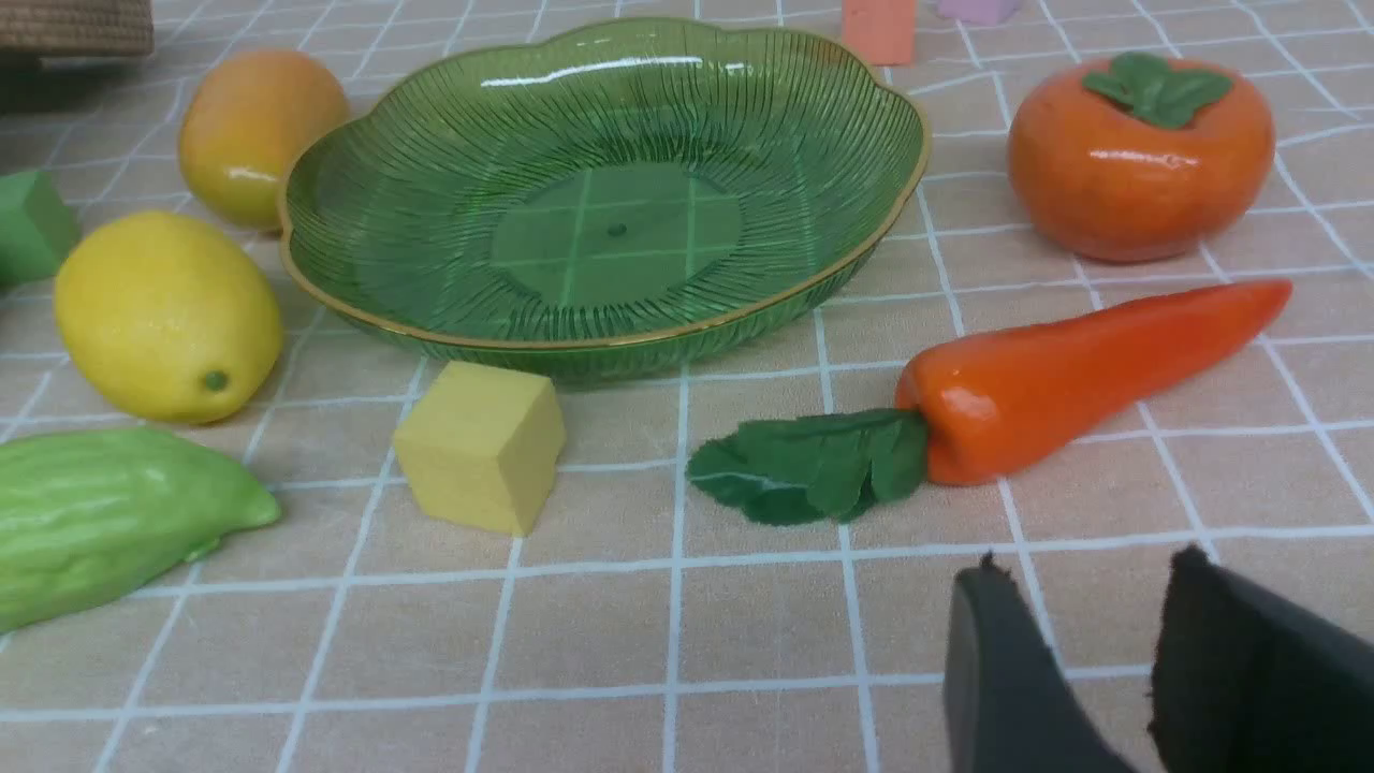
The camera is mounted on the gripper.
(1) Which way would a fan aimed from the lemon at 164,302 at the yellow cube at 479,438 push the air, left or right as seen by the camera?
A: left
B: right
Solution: B
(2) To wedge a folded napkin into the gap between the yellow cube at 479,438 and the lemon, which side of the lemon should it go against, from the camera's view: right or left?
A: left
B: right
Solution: B
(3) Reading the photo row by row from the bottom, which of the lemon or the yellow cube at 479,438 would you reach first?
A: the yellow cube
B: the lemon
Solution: A
